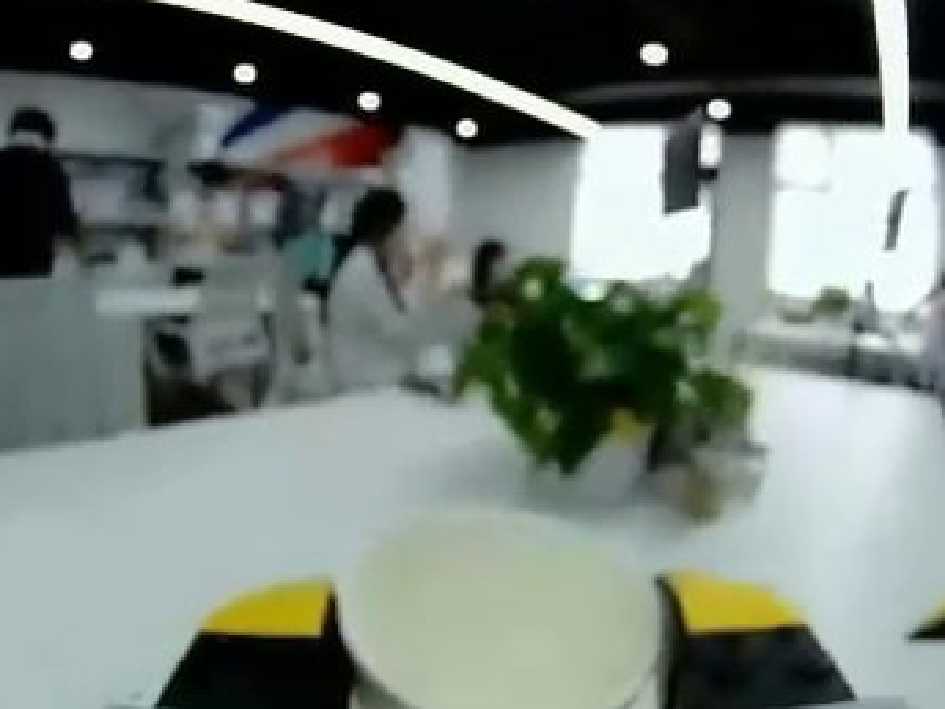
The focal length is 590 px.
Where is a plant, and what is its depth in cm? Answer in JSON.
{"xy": [575, 369], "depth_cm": 62.9}
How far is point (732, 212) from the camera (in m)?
5.18
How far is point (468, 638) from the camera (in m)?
0.10
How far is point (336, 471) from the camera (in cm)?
79.5
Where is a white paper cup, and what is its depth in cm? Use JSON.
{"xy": [501, 638], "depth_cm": 10.1}
